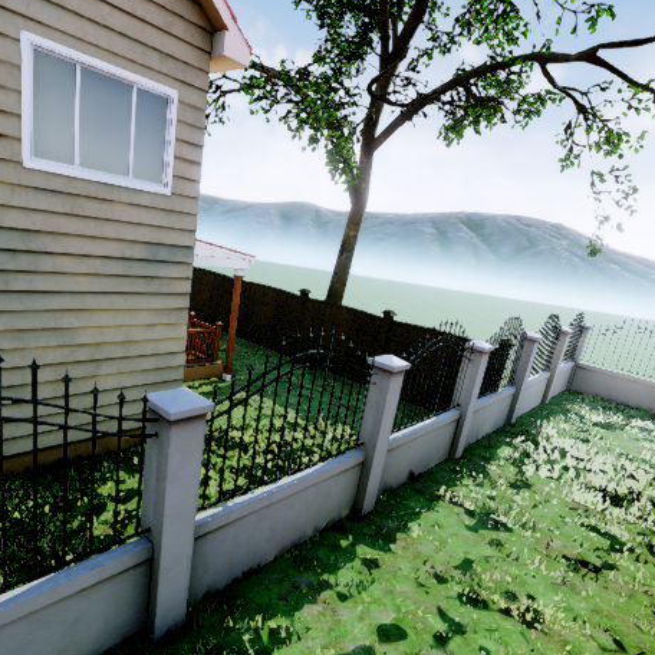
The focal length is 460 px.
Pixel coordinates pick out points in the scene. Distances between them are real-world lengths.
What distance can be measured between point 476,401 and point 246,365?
6563mm

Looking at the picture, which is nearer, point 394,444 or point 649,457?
point 394,444

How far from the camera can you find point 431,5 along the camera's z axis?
50.4 feet

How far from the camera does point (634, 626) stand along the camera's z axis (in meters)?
5.35

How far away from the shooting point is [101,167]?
241 inches

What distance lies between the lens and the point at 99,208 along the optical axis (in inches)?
243

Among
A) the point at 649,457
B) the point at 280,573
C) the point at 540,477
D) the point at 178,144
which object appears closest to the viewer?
the point at 280,573

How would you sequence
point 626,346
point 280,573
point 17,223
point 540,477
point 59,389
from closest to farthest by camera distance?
1. point 280,573
2. point 17,223
3. point 59,389
4. point 540,477
5. point 626,346

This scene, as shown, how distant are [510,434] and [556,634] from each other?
6.54m

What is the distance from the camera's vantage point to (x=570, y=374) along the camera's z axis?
1699 centimetres

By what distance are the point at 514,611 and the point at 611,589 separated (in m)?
1.73

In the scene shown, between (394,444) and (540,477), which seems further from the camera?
(540,477)

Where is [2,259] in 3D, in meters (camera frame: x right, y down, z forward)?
(-3.92, -0.80, 5.37)

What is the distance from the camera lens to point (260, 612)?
447 cm

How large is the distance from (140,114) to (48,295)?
275 centimetres

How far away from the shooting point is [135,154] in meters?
6.46

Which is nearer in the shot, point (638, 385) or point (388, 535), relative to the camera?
point (388, 535)

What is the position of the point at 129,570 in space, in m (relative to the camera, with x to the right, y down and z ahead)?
(-1.70, 2.10, 3.66)

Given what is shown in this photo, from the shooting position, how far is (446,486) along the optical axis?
7990mm

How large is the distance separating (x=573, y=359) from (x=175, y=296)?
14.8 meters

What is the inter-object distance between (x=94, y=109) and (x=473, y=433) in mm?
8965

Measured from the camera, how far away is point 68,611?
10.8 feet

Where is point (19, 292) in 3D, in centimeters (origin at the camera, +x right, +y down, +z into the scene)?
(-388, -42, 558)
